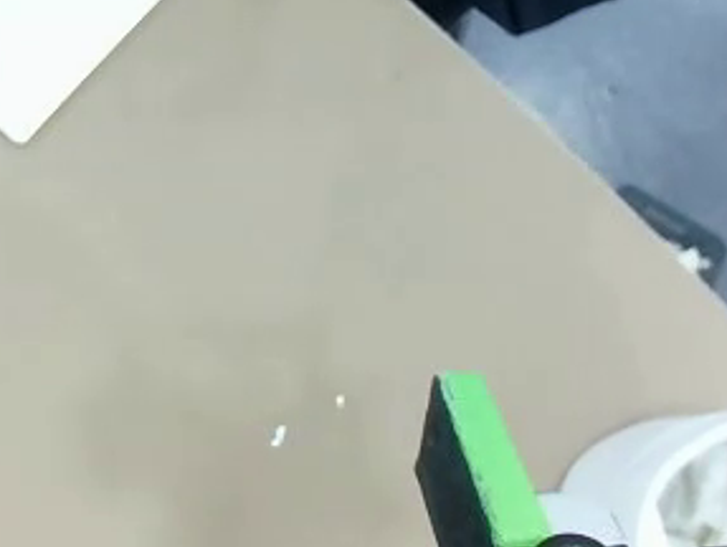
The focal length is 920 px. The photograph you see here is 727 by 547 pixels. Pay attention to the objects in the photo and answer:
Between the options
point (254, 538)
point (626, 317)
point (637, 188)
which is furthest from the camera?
point (637, 188)

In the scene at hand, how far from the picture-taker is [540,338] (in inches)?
23.42

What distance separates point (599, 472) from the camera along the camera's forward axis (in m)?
0.539

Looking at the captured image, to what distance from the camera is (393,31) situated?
61.5 cm

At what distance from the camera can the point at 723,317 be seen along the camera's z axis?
615 millimetres

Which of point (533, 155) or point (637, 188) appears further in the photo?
point (637, 188)

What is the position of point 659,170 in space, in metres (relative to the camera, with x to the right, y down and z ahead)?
(0.536, -0.175, 1.597)

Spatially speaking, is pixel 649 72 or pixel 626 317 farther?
pixel 649 72

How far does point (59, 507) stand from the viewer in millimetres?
539

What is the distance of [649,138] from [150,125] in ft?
4.015

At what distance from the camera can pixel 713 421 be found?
1.588 feet

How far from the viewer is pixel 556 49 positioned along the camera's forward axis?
1600 millimetres

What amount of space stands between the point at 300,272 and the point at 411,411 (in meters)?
0.113

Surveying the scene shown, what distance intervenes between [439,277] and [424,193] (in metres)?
0.055

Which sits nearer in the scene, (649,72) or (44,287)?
(44,287)

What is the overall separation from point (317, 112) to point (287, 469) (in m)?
0.231

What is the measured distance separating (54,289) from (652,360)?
1.295 ft

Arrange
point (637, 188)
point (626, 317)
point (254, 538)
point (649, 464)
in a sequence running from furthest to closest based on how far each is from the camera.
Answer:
point (637, 188)
point (626, 317)
point (254, 538)
point (649, 464)

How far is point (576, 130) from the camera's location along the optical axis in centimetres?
158.3

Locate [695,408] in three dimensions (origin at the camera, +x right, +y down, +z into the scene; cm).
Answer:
(22.8, 9.5, 60.2)

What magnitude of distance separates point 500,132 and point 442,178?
5.3 cm

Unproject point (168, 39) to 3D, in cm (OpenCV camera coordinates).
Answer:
(-12.9, -15.6, 59.3)

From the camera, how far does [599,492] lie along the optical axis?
0.521m
